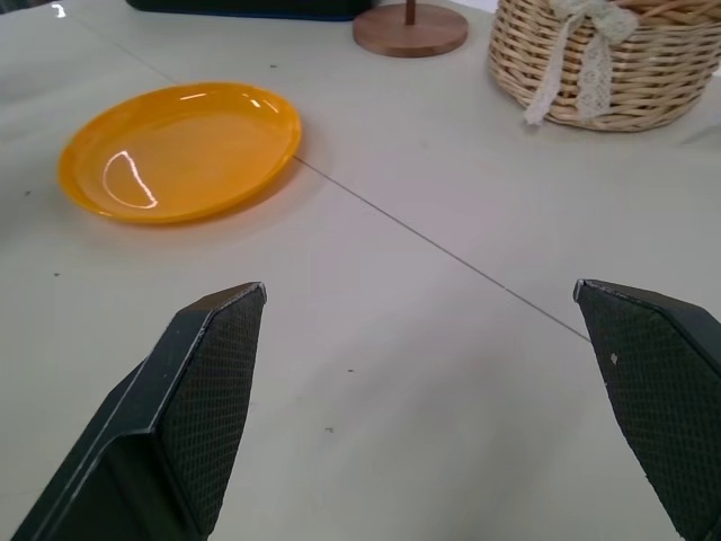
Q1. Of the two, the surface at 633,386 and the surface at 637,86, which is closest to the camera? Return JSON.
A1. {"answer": "surface at 633,386"}

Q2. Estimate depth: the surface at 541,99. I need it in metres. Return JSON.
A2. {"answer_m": 0.398}

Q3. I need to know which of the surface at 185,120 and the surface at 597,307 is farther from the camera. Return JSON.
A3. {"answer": "surface at 185,120"}

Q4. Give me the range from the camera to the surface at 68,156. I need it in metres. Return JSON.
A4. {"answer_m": 0.358}

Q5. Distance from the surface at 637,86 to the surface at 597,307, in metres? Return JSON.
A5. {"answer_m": 0.369}

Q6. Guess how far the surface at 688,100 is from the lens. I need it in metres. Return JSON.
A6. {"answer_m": 0.393}

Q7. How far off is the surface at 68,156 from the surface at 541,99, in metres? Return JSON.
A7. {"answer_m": 0.407}

